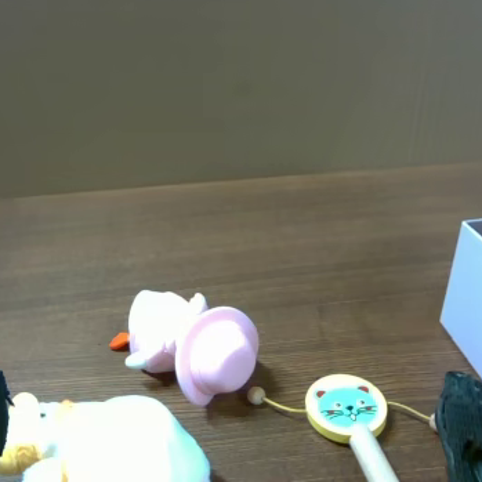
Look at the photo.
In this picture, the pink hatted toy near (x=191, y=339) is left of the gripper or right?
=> left
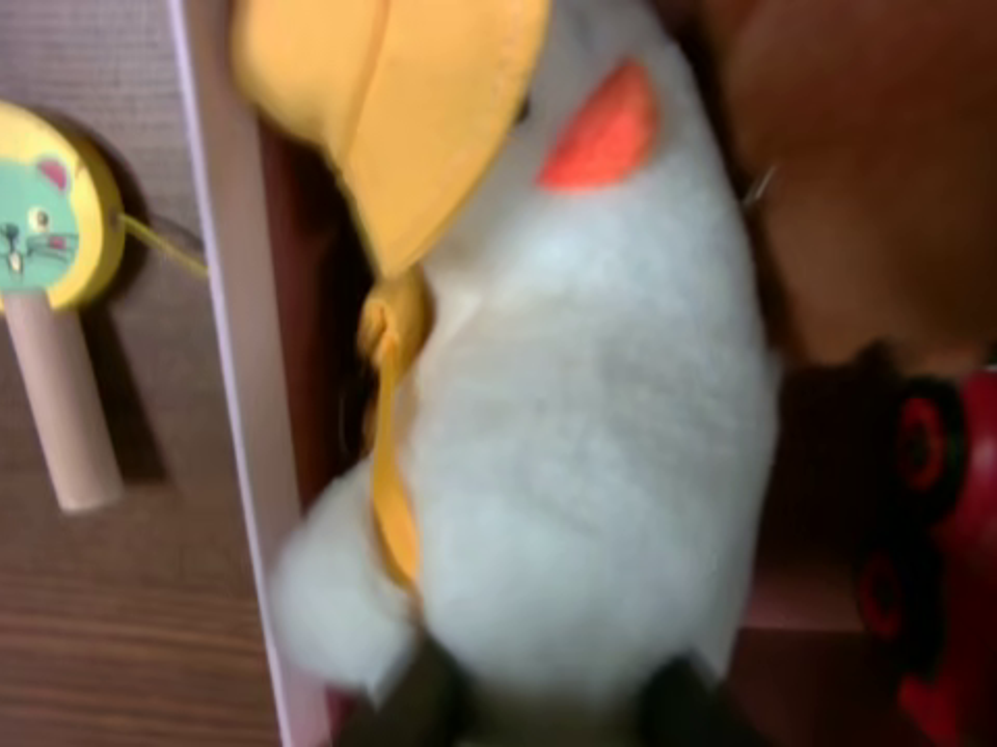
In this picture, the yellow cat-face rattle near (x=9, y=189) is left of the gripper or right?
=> left
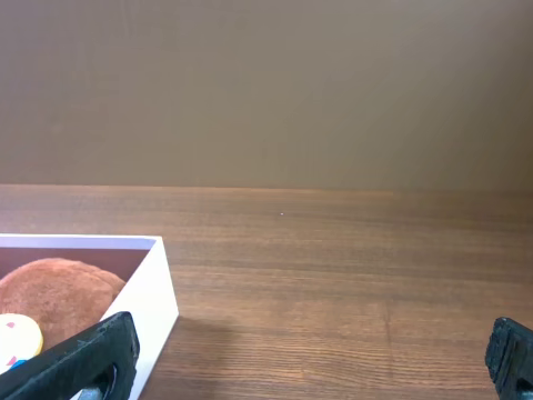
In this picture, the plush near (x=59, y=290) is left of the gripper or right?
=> left
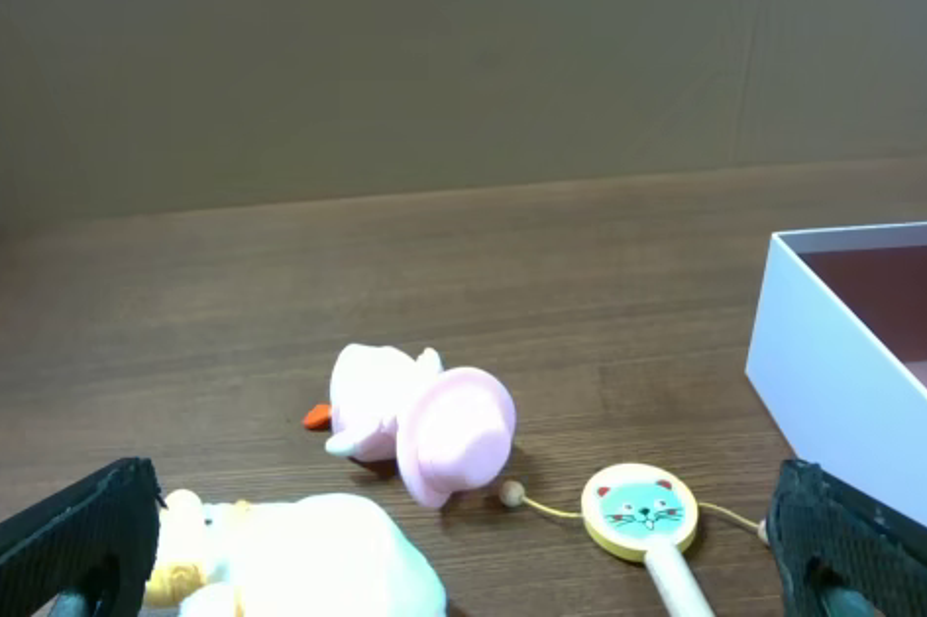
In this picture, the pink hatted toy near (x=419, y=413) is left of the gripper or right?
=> left
